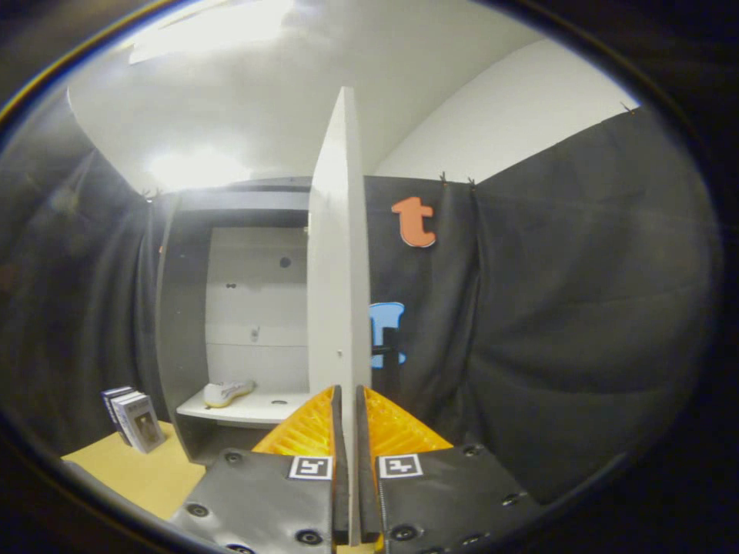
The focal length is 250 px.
Question: distance from camera to the spot at pixel (x=247, y=374)?
Answer: About 67.7 centimetres.

Question: What's the distance from my viewpoint to the spot at pixel (x=468, y=229)?
Answer: About 110.5 centimetres.

Question: does the camera sit more than 60 centimetres from the spot at pixel (x=385, y=383)
Answer: Yes.

